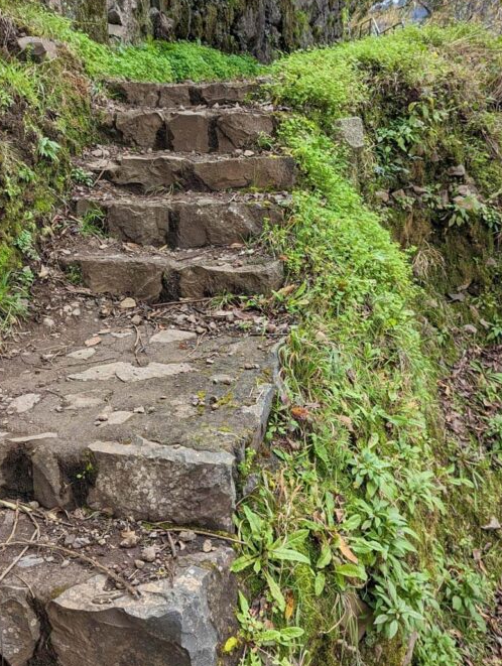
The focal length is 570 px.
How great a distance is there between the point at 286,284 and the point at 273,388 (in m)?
0.90

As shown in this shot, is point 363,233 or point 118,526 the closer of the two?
point 118,526

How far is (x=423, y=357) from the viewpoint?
12.1 ft

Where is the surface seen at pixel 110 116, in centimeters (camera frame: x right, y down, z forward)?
(-106, -164, 409)

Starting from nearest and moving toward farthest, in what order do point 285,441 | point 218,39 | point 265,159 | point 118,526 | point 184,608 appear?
1. point 184,608
2. point 118,526
3. point 285,441
4. point 265,159
5. point 218,39

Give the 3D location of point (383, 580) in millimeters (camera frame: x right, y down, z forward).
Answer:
(461, 870, 2173)

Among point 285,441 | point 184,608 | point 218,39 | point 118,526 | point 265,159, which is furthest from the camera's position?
point 218,39

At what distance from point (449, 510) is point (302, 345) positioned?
1.45 m

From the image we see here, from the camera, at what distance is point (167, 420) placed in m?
2.08

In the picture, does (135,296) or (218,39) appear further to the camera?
(218,39)

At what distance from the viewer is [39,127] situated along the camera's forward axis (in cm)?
333

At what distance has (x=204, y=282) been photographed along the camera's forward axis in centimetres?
303

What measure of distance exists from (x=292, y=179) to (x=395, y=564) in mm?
2383

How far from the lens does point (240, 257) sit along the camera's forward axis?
10.4ft

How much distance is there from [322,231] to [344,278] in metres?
0.37

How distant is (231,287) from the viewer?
301cm

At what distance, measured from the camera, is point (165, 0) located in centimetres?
725

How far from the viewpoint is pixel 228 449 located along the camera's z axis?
1.91 m

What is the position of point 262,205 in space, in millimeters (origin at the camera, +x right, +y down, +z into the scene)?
(66, -768, 3354)

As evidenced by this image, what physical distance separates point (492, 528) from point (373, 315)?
1.49 metres

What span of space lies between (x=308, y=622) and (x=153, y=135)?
3393 mm

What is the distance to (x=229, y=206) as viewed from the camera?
334cm

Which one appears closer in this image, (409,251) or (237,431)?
(237,431)
